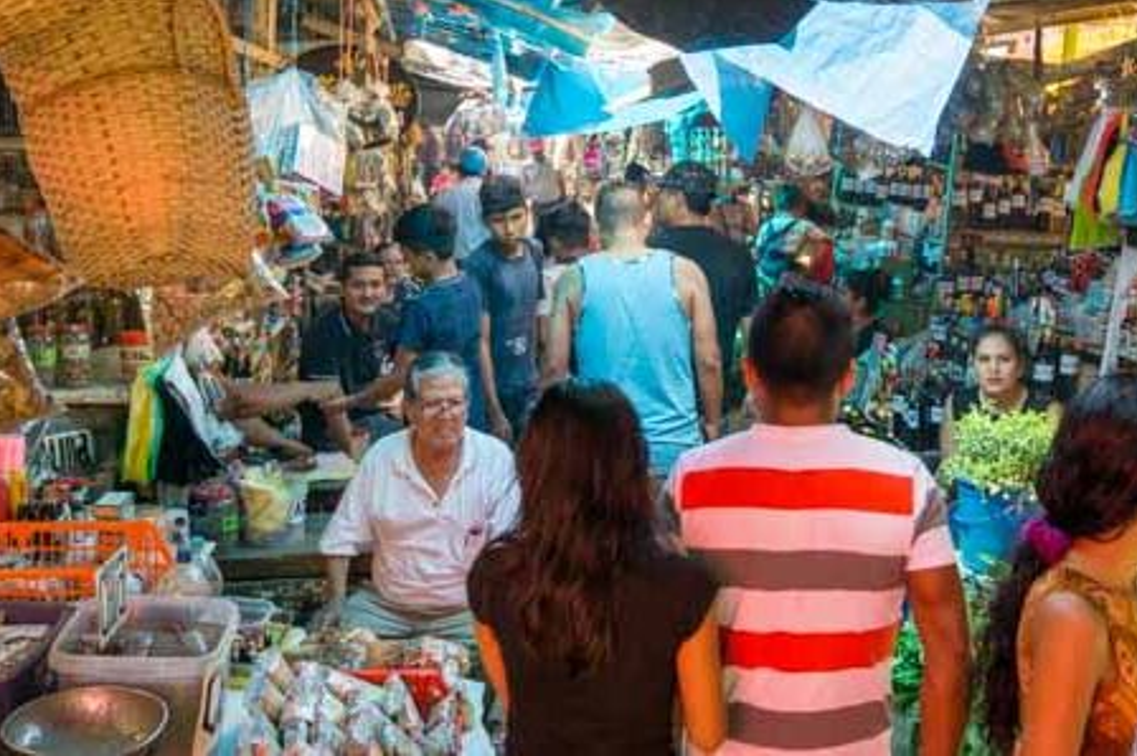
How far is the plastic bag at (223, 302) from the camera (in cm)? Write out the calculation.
Opposite edges: (146, 327), (277, 270)
Real size ≈ 39.3 cm
Size in pixels = sqrt((277 - 146)^2 + (327 - 270)^2) = 143 px
Focal length ≈ 1190 px
Distance from the camera = focal length * real size / size in pixels = 1190 * 39.3 / 143 = 327.0 cm
